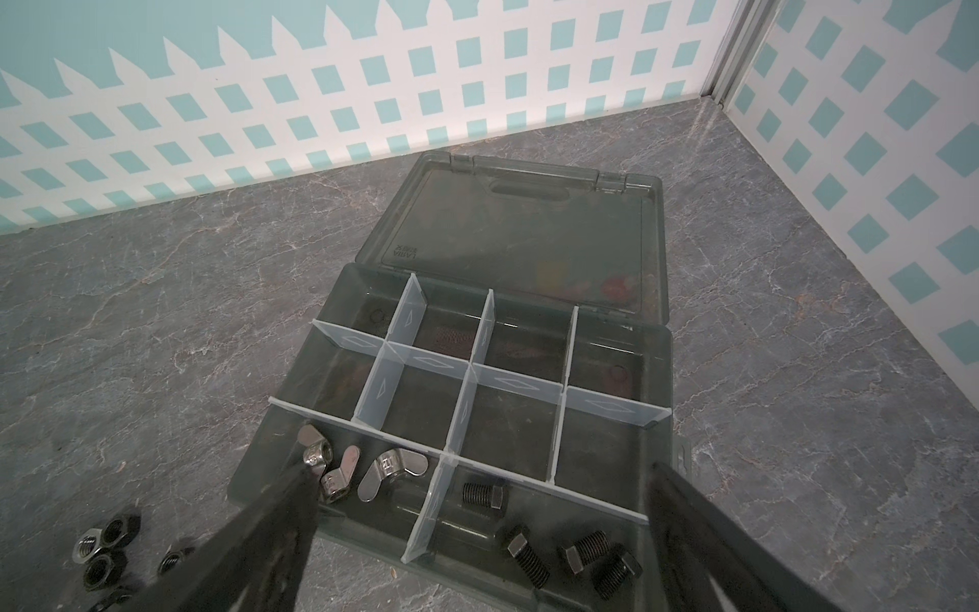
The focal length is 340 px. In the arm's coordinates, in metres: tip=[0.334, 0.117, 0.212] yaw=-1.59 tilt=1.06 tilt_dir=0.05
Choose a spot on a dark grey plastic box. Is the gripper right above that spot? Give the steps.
Dark grey plastic box: at (664, 365)
Where the gripper would land: (510, 524)
Offset right in the image ~ 0.126 m
Offset up in the image ~ 0.099 m
Image right, in the arm's axes = (cos(yaw), sin(yaw)) = (cos(-1.59), sin(-1.59)) = (-0.019, -1.000)
Image up, in the arm's axes = (-sin(yaw), cos(yaw)) = (1.000, -0.019)
Move = offset right * image right + offset up * image up = 0.126 * (-0.019, -1.000) + 0.099 * (1.000, -0.019) = (0.097, -0.128) m
Target = tip + move = (0.334, 0.117) + (0.097, -0.128) = (0.431, -0.011) m
Distance to move = sqrt(0.097**2 + (-0.128)**2) = 0.161 m
Lined up (within 0.02 m)? 0.161 >= 0.02, so no
